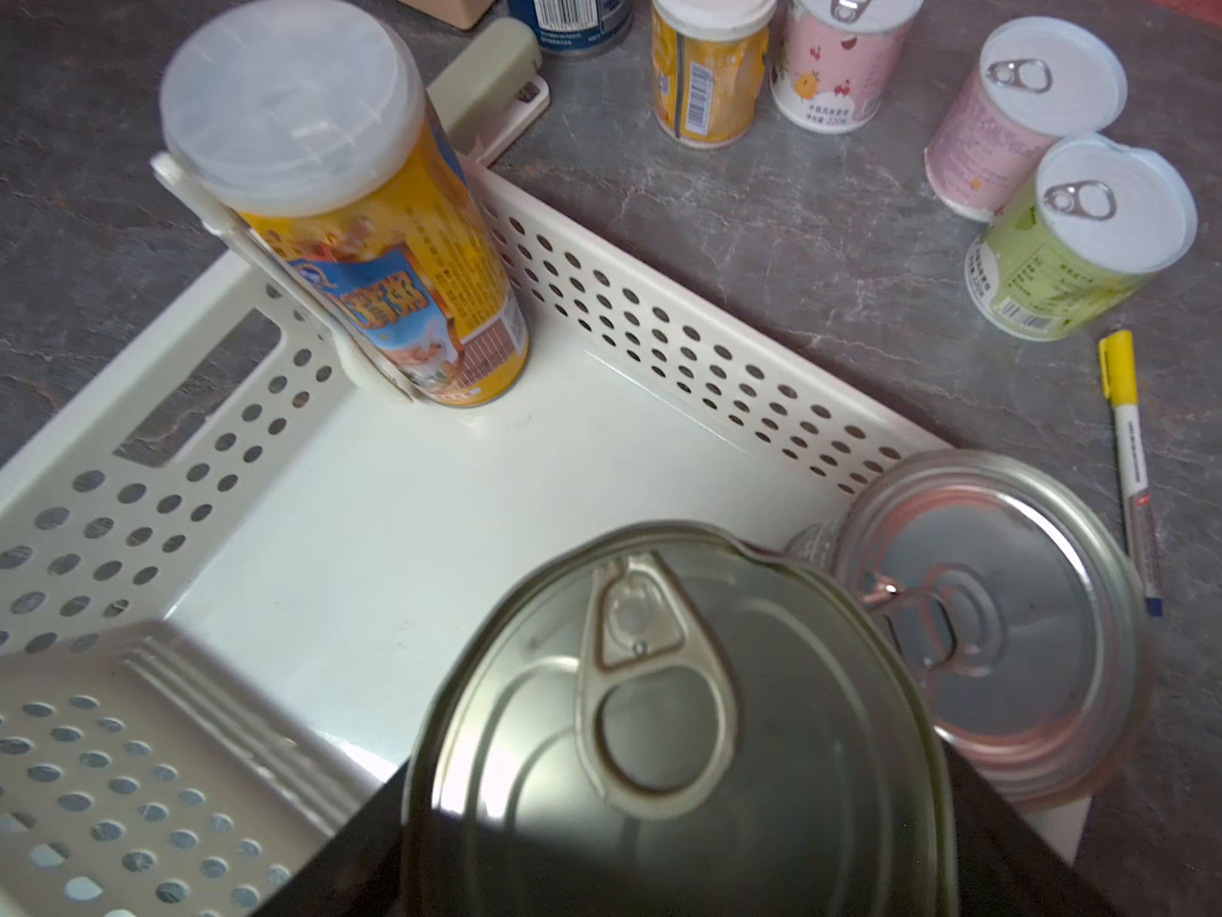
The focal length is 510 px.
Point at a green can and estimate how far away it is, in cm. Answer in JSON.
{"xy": [1096, 224], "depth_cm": 24.1}
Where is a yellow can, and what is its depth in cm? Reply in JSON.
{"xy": [709, 36], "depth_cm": 26.0}
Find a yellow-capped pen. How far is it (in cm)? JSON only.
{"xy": [1116, 348], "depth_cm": 28.0}
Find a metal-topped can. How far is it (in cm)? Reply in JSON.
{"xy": [989, 575], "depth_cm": 14.3}
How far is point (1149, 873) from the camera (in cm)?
21.8
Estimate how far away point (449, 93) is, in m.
0.28
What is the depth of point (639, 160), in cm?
32.0
